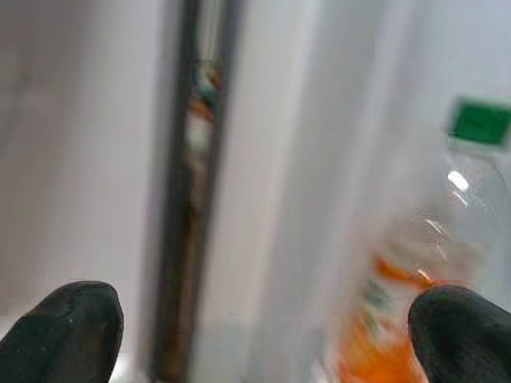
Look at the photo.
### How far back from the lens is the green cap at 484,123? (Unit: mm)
The green cap at 484,123 is at a depth of 248 mm.

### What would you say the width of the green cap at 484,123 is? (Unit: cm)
Edge to edge, the green cap at 484,123 spans 2.2 cm.

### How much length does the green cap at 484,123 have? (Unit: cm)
The overall length of the green cap at 484,123 works out to 3.0 cm.

